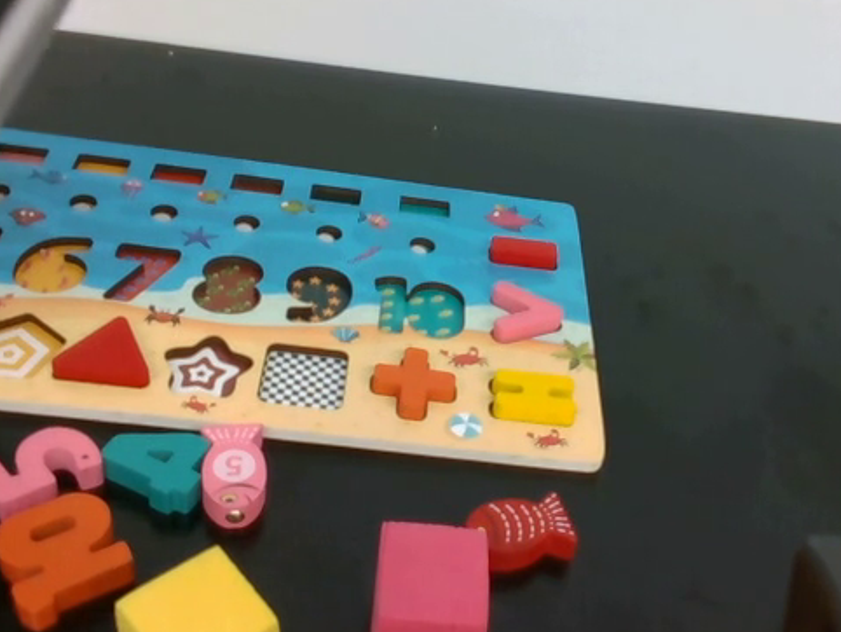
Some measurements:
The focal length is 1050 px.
To fit around the seated red triangle, the fingers should spread 0.025 meters.
The range from the camera to the seated red triangle is 0.365 meters.
